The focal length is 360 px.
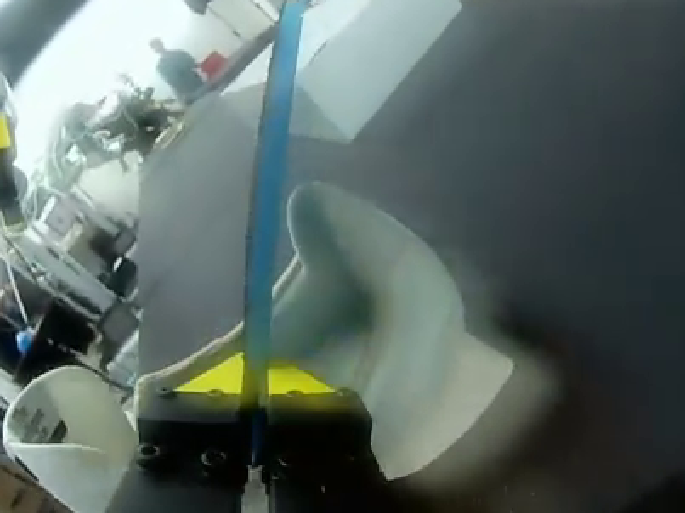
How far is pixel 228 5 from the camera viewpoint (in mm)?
3674

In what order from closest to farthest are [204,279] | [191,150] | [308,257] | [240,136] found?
[308,257], [204,279], [240,136], [191,150]

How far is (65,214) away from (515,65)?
12.830 ft

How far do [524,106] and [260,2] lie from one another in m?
5.042

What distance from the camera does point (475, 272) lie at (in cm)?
20.0

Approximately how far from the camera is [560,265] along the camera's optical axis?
165 millimetres

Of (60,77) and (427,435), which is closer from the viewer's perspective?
(427,435)

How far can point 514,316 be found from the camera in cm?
16.9

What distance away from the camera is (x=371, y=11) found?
0.343 m

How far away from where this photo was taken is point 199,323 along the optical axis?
36.4 centimetres

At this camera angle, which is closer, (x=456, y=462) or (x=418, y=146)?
(x=456, y=462)

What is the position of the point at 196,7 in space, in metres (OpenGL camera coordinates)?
(-1.672, 3.124, -3.418)

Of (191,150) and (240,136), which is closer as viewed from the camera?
(240,136)

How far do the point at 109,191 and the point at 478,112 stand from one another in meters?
4.195

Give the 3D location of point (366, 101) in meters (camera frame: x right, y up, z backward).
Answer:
(0.032, 0.172, -0.378)

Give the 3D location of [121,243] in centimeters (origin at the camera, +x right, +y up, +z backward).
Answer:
(-207.0, 9.3, -293.1)

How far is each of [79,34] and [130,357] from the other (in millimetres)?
3869

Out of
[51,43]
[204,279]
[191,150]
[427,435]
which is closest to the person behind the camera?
[427,435]

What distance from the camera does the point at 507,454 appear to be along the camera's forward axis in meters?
0.131

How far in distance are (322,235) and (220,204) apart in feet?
1.516

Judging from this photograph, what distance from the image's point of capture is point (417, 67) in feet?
1.263

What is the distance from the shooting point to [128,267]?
209.6 centimetres

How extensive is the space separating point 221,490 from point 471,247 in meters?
0.191
